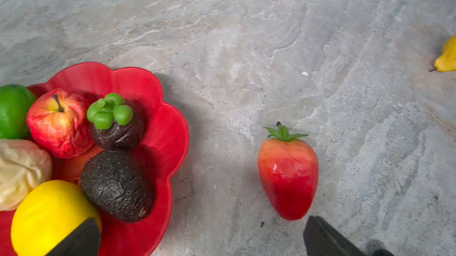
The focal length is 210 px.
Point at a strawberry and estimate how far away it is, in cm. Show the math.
Position in the image: (288, 173)
Edge pixels: (259, 172), (318, 169)
Size in pixels = √((318 − 259)² + (172 − 169)²) = 59 px
Physical size ≈ 5.5 cm
Depth = focal length × physical size ÷ size in pixels = 210 × 5.5 ÷ 59 = 19.6 cm
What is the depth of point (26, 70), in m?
0.369
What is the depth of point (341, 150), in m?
0.254
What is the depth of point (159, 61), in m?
0.357
